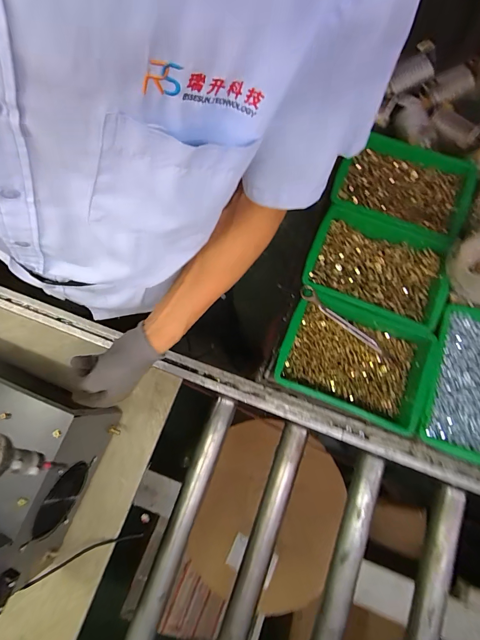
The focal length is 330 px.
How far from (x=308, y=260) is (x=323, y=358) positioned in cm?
18.6

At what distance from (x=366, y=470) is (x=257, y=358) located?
0.775 m

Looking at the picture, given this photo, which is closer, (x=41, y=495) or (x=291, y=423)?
(x=41, y=495)

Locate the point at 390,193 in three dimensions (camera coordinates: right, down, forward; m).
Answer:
(0.314, -0.264, 0.685)

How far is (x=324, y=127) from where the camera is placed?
273mm

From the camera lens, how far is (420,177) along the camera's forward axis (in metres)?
0.673

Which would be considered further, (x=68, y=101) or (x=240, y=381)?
(x=240, y=381)

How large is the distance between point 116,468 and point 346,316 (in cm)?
50.5

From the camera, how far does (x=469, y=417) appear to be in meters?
0.555

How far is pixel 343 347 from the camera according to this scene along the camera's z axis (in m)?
0.623

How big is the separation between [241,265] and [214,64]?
235 millimetres

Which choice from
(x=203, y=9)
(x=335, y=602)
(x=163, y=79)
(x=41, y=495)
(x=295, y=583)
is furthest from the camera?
(x=295, y=583)

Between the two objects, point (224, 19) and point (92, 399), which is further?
point (92, 399)

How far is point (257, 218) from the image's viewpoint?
0.387m

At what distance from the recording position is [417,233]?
0.653 meters

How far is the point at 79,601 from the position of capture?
558 mm

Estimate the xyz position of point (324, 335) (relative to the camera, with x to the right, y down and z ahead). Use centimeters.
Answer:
(16.0, 2.9, 62.2)

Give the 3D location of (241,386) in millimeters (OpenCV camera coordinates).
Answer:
(2, 129, 635)

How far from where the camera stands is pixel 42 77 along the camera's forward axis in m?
0.162

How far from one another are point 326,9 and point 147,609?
2.612 feet

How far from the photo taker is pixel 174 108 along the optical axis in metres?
0.201

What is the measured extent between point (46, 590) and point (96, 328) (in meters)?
0.457

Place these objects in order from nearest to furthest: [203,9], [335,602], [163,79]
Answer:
[203,9] → [163,79] → [335,602]
